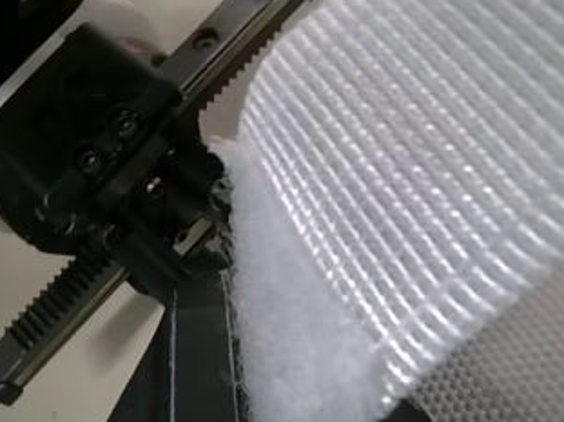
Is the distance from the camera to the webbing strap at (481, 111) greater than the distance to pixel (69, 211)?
No.
